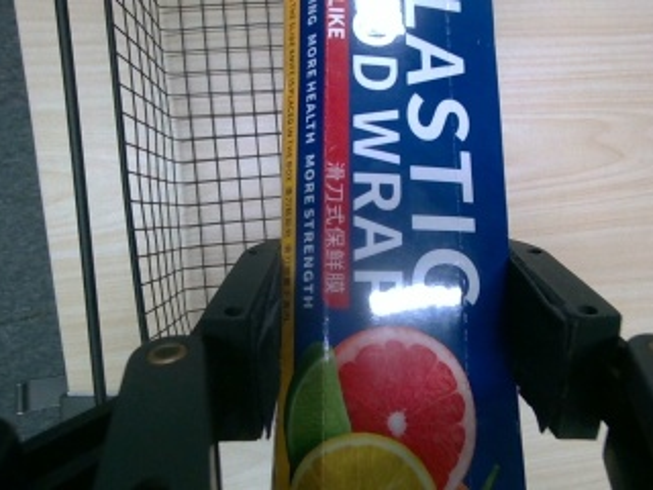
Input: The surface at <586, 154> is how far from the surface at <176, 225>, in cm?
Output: 26.8
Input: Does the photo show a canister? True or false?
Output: false
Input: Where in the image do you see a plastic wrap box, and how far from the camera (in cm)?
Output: <396, 205>, 8.6 cm
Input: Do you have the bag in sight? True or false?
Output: false
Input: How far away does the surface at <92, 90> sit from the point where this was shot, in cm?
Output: 26.6
